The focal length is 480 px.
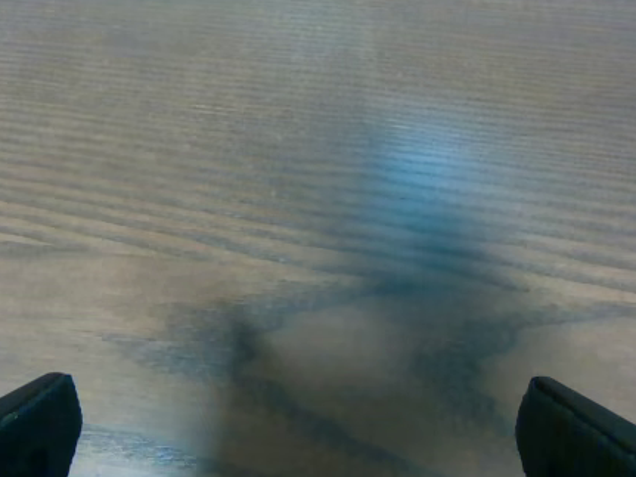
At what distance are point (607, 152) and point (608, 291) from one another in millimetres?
69

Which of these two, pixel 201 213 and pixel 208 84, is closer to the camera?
pixel 201 213

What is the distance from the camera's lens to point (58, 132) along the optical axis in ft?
0.74

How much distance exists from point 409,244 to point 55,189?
0.16 meters

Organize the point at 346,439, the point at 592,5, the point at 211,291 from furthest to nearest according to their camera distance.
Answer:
the point at 592,5 > the point at 211,291 > the point at 346,439

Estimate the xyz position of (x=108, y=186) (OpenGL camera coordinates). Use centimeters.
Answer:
(-9.6, 2.4, -21.3)

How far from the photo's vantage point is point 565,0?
0.879ft

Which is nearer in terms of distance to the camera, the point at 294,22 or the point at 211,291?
the point at 211,291

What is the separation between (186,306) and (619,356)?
168 millimetres

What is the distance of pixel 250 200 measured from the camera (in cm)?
21.2

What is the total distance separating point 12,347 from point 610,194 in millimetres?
260

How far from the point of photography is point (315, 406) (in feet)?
0.58

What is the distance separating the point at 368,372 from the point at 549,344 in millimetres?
71

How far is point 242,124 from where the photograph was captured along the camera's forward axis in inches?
9.00

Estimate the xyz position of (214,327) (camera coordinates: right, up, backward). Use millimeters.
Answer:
(-41, -35, -188)

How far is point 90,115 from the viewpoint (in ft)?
0.75

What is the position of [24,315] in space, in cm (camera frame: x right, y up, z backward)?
(-11.9, -3.1, -18.8)

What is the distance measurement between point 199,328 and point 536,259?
141 mm

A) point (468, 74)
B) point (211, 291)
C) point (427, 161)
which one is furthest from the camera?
point (468, 74)

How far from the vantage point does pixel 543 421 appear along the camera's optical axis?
0.292 ft

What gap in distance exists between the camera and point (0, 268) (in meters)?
0.20

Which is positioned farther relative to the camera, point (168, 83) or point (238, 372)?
point (168, 83)

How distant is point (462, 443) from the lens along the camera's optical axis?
0.17 meters
